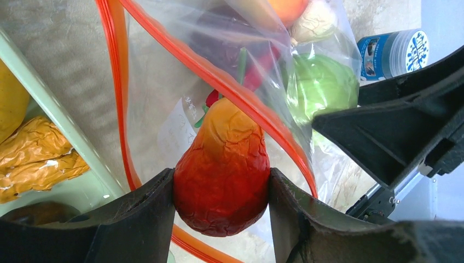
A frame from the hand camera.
[request] Does the bag at pixel <173, 66> lie closer to the camera than the orange-red pear-shaped toy fruit at pixel <222, 169>, or farther from it?
(a) farther (b) closer
[reply] a
[request] Considering only the image's vertical axis, to reach the bag at pixel <173, 66>, which way does the orange-red pear-shaped toy fruit at pixel <222, 169> need to move?
(a) up (b) down
[reply] a
[request] Does the orange-red pear-shaped toy fruit at pixel <222, 169> measure less than 3 centimetres in width?
(a) No (b) Yes
[reply] a
